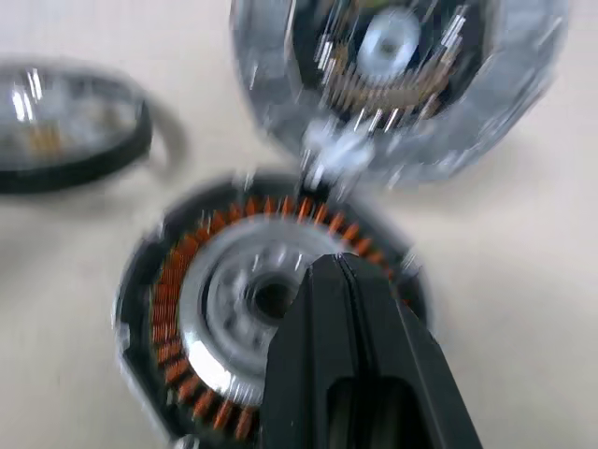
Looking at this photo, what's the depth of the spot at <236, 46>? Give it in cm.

around 11.1 centimeters

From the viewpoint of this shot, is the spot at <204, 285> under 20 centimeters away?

yes

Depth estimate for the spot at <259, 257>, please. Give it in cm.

around 12.1 centimeters

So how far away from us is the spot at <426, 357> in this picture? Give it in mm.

around 62 millimeters

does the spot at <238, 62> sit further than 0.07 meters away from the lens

yes

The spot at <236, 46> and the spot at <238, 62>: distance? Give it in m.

around 0.005 meters

